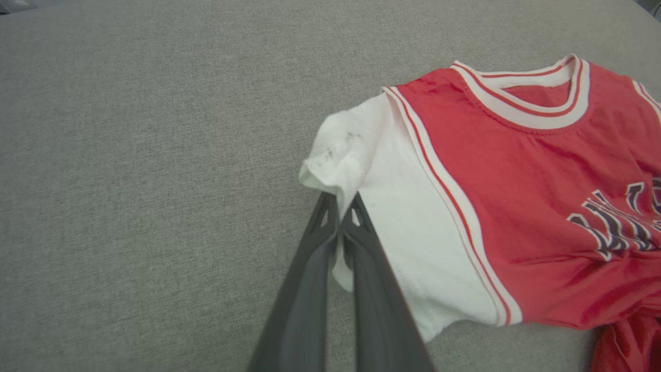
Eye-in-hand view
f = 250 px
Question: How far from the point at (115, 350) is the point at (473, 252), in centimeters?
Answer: 20.4 cm.

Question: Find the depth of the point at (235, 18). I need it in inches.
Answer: 9.0 in.

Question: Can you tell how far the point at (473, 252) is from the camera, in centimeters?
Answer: 14.8 cm.

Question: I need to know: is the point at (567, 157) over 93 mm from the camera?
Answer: Yep.

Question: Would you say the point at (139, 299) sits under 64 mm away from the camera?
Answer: Nope.

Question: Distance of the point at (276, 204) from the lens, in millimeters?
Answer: 161 mm.

